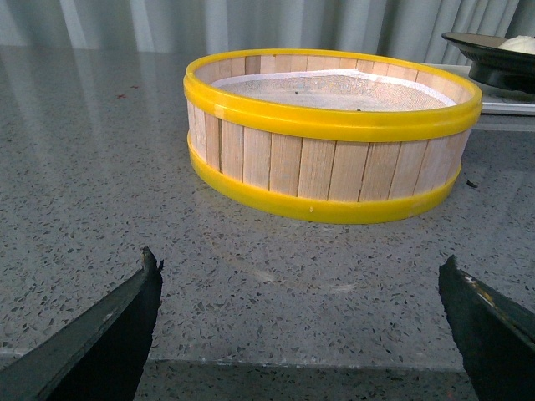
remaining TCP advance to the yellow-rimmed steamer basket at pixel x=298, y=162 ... 0.093 meters
